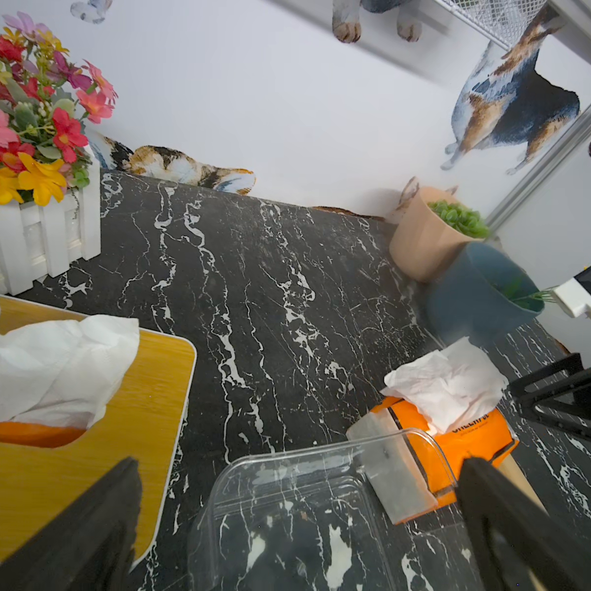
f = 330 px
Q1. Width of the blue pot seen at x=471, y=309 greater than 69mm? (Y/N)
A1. Y

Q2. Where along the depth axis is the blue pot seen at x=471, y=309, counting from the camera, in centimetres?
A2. about 47.9cm

